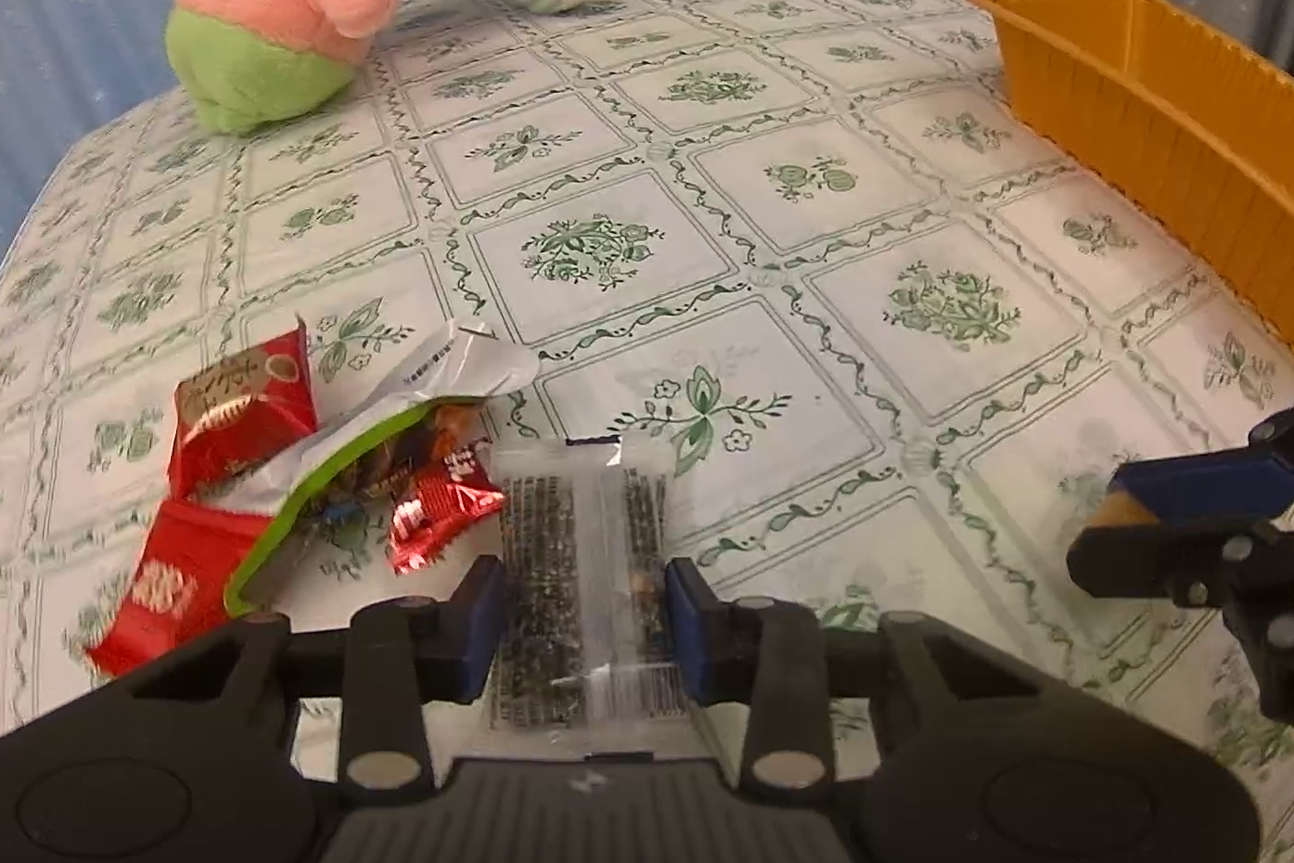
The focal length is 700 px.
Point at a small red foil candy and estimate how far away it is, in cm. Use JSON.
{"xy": [454, 493], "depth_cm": 16.4}
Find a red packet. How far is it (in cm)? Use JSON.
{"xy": [191, 552], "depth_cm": 16.9}
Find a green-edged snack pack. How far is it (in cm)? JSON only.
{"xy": [418, 414], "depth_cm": 18.7}
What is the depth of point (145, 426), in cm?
23.4
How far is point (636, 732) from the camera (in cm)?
13.2
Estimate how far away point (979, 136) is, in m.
0.284
